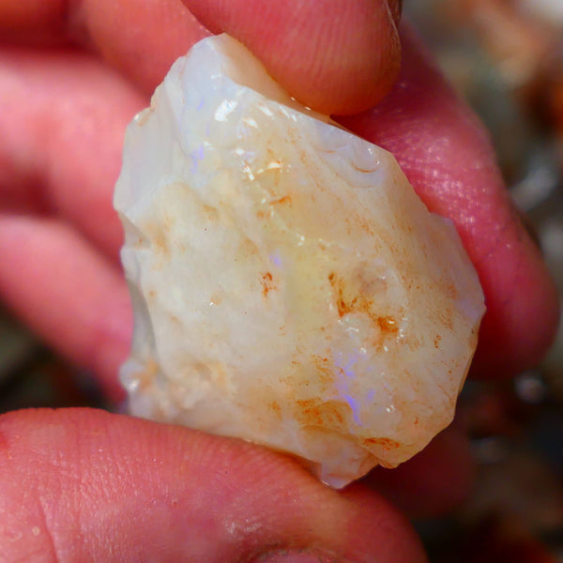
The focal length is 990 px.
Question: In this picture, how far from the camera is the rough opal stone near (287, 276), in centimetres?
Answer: Estimated at 9.2 centimetres.

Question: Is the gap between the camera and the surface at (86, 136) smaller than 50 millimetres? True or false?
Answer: False.

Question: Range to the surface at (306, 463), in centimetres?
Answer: Roughly 10.0 centimetres from the viewpoint.

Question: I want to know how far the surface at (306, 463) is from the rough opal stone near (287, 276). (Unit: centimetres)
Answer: ~2.1 centimetres

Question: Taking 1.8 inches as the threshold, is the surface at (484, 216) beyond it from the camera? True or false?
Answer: True.

